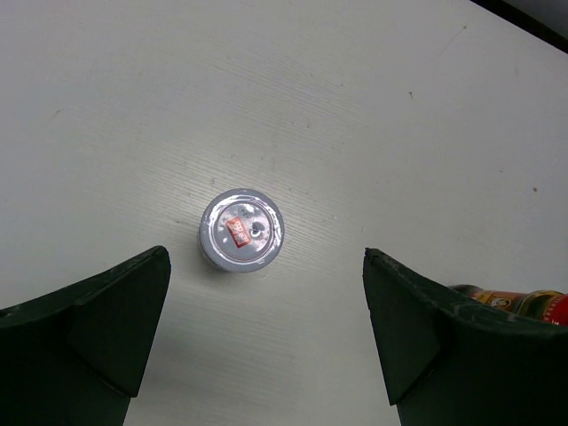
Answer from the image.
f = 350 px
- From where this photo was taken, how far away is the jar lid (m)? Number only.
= 0.25
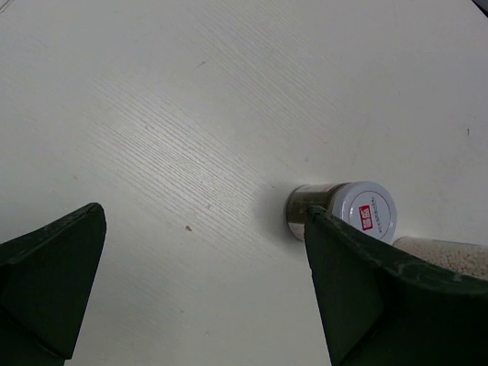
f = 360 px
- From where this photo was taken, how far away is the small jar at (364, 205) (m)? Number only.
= 0.31
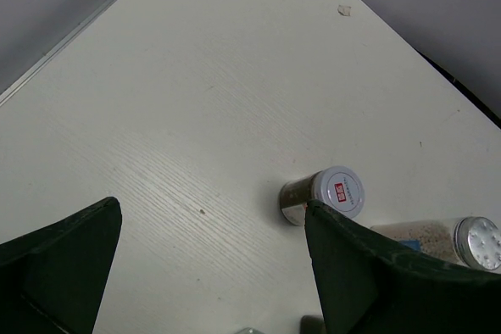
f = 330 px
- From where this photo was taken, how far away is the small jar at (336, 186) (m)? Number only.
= 0.37
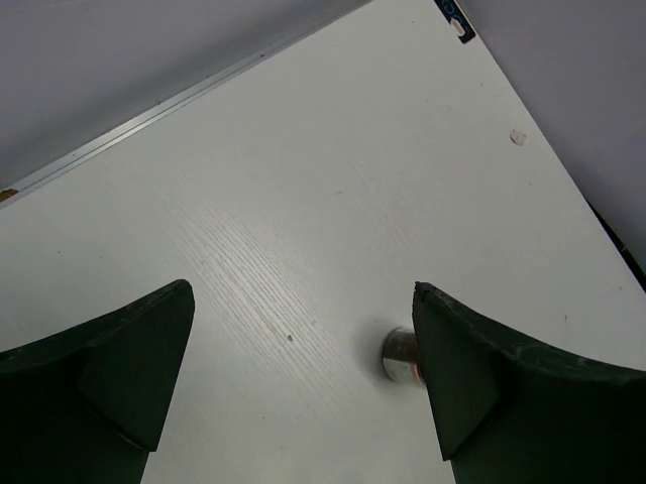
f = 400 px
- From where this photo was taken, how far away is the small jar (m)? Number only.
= 0.41
